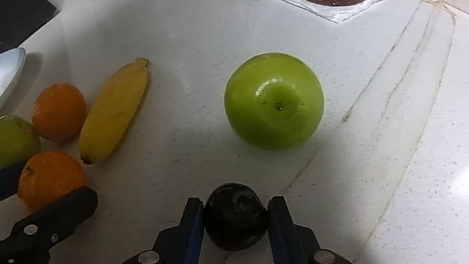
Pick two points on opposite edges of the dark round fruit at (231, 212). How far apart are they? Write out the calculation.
Physical span ≈ 3.0 cm
Endpoints: (215, 188), (252, 245)
Span in the image = sqrt((252 - 215)^2 + (245 - 188)^2) = 68 px
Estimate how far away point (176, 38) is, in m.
0.248
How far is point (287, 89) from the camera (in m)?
0.125
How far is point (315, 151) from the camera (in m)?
0.151
